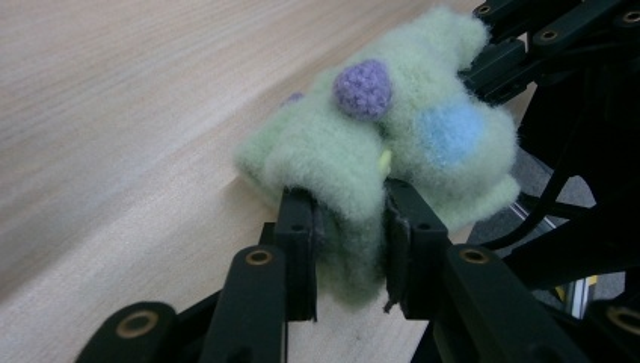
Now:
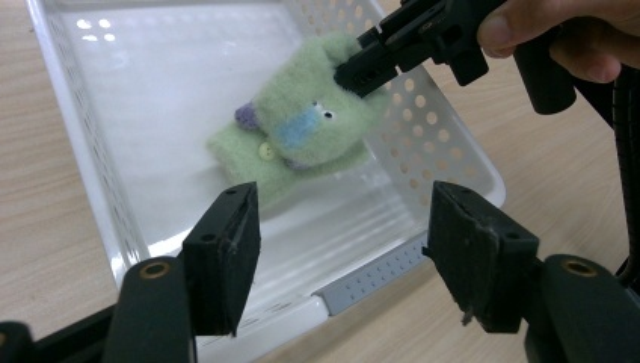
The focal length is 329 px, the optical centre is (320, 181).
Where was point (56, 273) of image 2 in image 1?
out of view
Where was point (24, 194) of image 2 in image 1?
out of view
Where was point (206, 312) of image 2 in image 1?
on the gripper
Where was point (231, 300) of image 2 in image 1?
on the gripper
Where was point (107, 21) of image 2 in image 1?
out of view
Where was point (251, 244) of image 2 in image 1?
on the gripper
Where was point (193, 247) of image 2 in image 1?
on the gripper
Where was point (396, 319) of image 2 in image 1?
out of view
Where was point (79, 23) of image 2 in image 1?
out of view
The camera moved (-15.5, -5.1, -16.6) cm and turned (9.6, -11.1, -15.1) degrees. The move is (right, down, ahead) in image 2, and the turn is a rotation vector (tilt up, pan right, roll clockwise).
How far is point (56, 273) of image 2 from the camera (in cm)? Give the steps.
Match in image 1: out of view, so can't triangulate
Estimated depth: about 17.6 cm
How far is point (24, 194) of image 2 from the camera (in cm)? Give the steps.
Match in image 1: out of view, so can't triangulate
Estimated depth: about 18.6 cm
